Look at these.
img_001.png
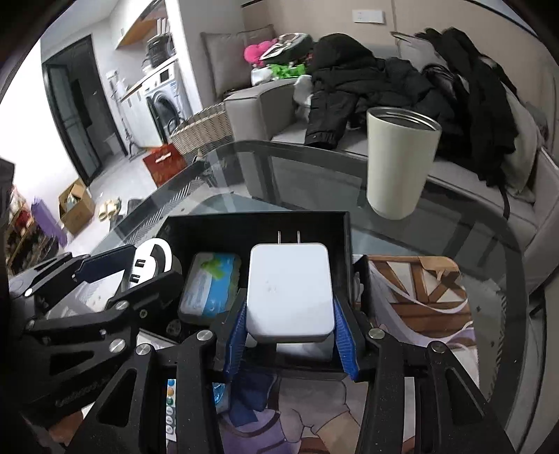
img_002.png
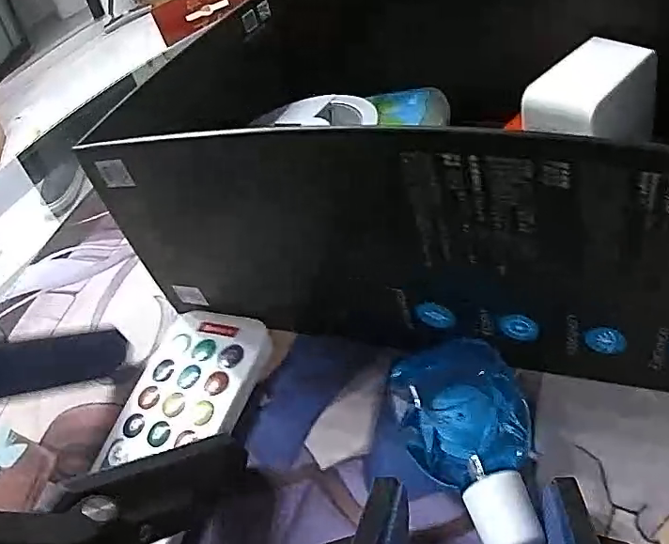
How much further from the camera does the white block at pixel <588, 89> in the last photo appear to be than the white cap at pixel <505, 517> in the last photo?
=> Around 4.2 cm.
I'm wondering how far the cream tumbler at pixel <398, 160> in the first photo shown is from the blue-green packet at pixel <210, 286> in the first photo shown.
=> Around 22.6 cm.
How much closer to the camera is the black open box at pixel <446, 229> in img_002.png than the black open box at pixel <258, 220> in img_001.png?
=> 5.3 cm.
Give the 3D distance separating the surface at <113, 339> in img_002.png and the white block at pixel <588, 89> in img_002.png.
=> Around 16.6 cm.
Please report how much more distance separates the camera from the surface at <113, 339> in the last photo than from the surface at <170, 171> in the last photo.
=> Around 3.4 cm.
